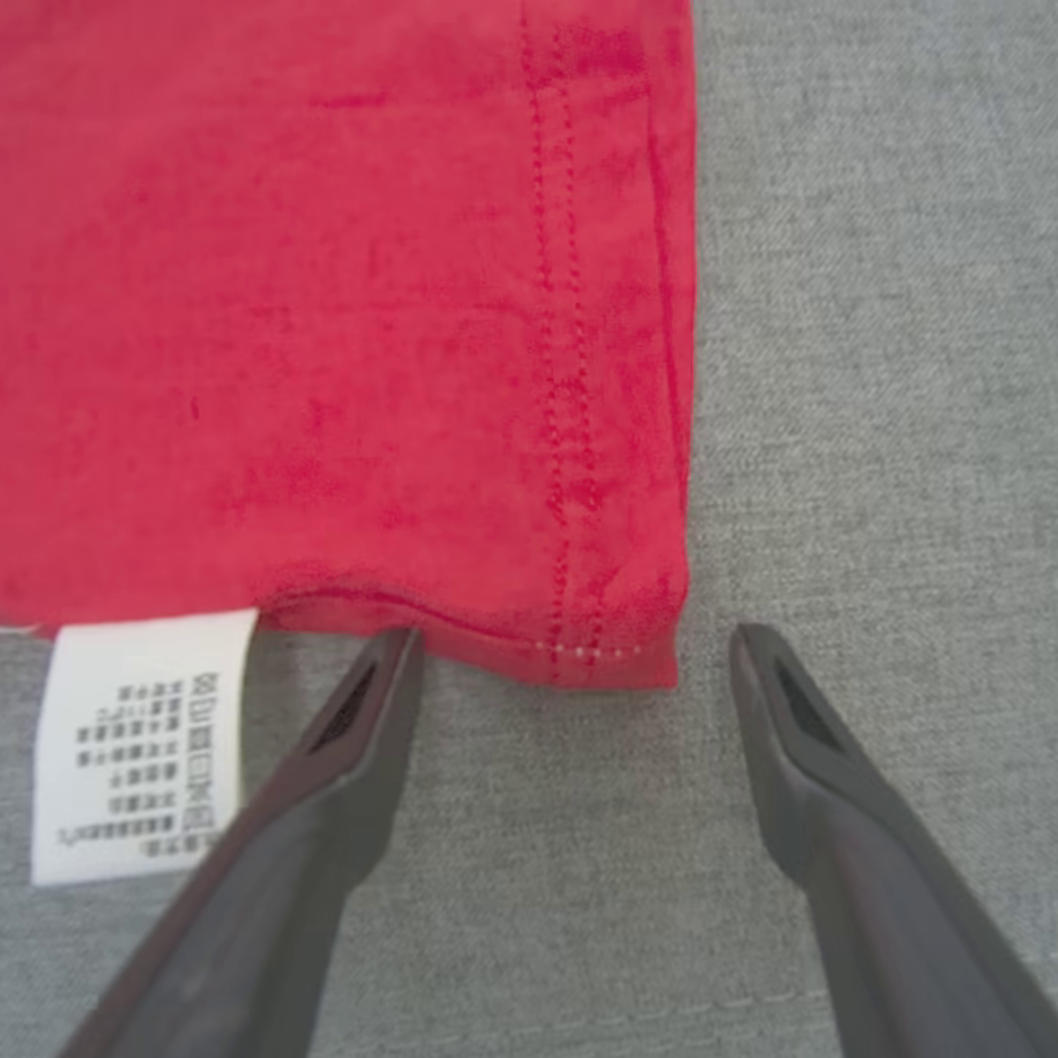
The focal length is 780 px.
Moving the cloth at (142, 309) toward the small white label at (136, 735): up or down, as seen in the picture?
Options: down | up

down

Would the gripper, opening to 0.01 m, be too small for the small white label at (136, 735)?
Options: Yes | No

Yes

